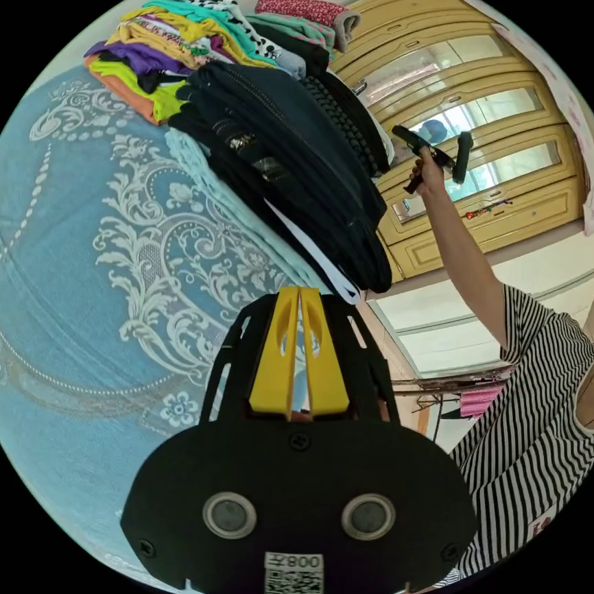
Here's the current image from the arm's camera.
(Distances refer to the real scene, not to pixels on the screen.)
The spot at pixel (191, 376) lies at a distance from the spot at pixel (165, 417) of about 14.0 centimeters.
Looking through the camera, the spot at pixel (155, 157) is about 48.8 centimeters away.
In this image, the depth of the spot at pixel (227, 325) is roughly 59.2 centimeters.
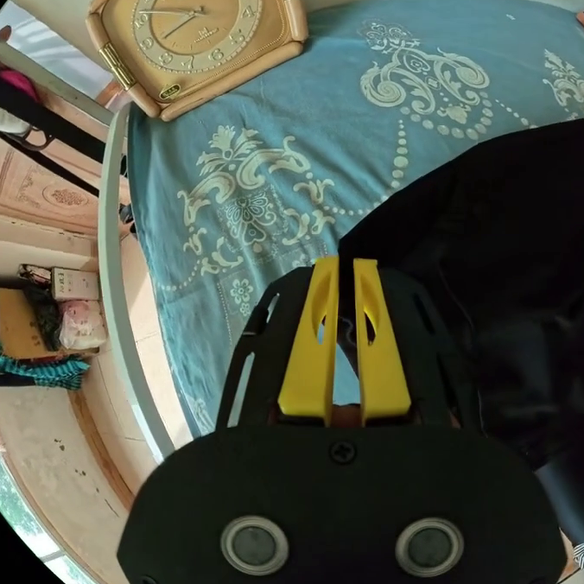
The spot at pixel (249, 131) lies at a distance from the spot at pixel (521, 128) of about 67.1 centimeters.
Looking through the camera, the spot at pixel (364, 212) is about 43.8 centimeters away.
In this image, the depth of the spot at pixel (424, 80) is roughly 37.8 centimeters.
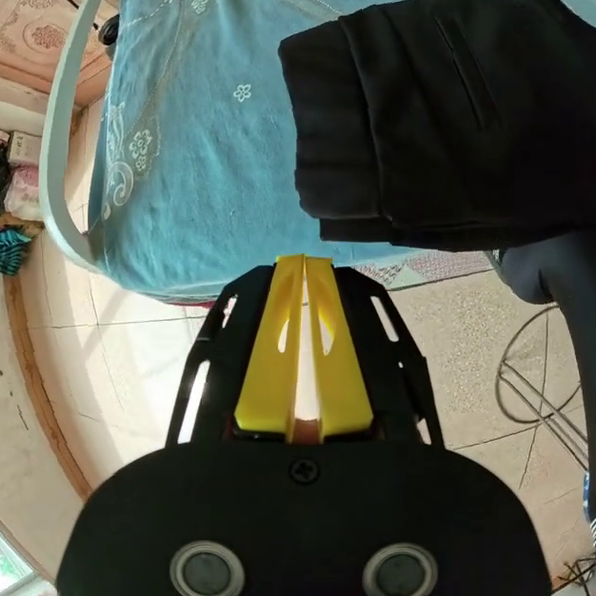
The spot at pixel (190, 131) lies at a distance from the spot at pixel (184, 55) of about 19.6 centimeters.
Looking through the camera, the spot at pixel (211, 115) is about 36.4 centimeters away.
In this image, the depth of the spot at pixel (261, 217) is roughly 37.2 centimeters.
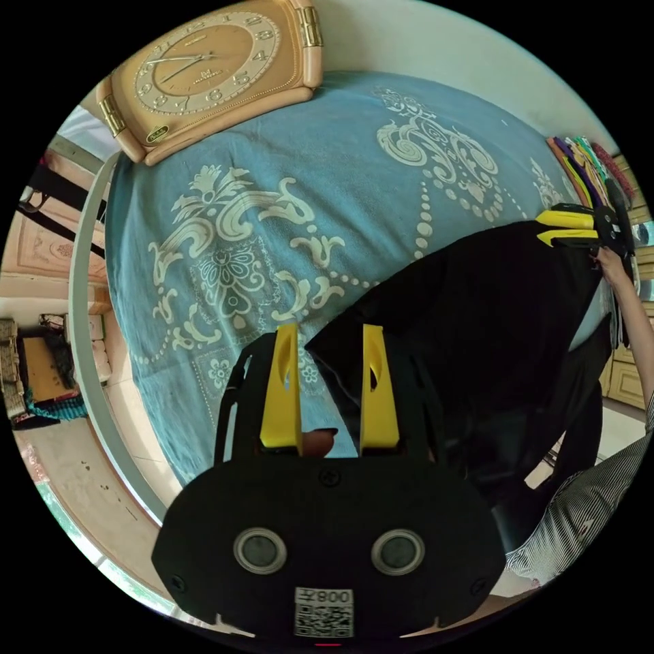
The spot at pixel (265, 227) lies at a distance from the spot at pixel (258, 311) of about 14.1 centimeters.
Looking through the camera, the spot at pixel (265, 227) is about 28.2 centimeters away.
In this image, the depth of the spot at pixel (258, 311) is roughly 29.0 centimeters.
